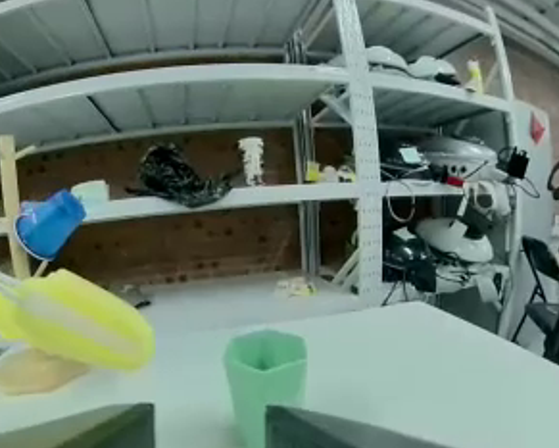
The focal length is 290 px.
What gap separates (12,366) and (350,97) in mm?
1254

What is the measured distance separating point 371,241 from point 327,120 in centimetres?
84.9

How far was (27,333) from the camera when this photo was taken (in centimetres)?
12.3

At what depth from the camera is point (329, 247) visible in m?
1.81

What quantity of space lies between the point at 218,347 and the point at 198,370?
0.07 metres

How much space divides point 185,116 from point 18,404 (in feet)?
4.47

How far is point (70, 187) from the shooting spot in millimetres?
1350

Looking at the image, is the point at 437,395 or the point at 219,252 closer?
the point at 437,395

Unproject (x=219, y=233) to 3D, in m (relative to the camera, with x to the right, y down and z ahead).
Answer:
(-0.336, 0.051, 1.626)

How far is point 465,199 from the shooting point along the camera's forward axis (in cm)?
126.2

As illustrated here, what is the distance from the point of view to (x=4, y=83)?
44.87 inches

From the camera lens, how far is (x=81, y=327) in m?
0.13

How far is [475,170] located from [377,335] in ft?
3.91

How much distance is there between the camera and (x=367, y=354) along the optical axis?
0.38 meters

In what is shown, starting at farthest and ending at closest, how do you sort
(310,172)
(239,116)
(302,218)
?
(302,218)
(239,116)
(310,172)

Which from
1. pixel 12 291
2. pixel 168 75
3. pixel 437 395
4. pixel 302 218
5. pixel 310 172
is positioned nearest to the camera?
pixel 12 291

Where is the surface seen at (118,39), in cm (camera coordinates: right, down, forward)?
(-75.2, -96.1, 120.6)

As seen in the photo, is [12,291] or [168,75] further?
[168,75]

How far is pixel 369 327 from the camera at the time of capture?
0.48 m

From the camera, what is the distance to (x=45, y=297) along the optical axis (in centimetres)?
12.4

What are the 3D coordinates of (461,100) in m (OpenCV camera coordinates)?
(0.890, -0.599, 1.315)

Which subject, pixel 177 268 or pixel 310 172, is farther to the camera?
pixel 177 268

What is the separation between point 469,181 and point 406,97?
0.48 metres
